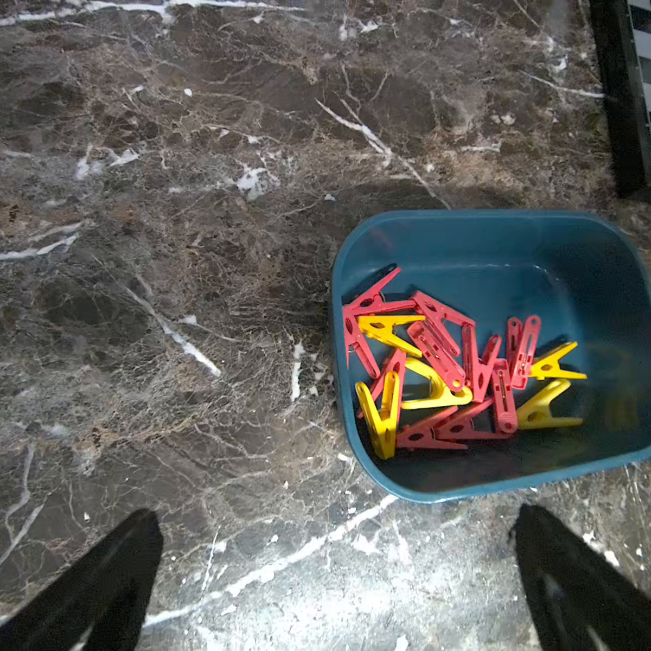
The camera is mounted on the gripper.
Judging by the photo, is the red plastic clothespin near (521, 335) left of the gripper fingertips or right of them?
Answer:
Right.
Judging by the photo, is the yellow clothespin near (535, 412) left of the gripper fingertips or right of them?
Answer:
Right.
